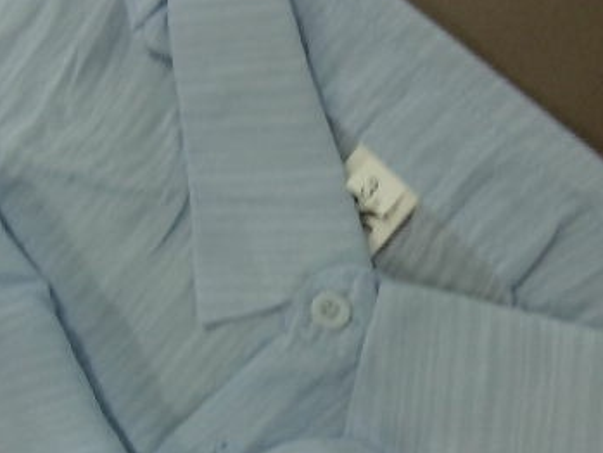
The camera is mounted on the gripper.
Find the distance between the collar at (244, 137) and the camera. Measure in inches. 10.0 in
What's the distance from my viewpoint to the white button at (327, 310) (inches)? 9.9 in
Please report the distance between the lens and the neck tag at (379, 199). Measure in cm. 24.3 cm
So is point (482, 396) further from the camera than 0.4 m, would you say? No
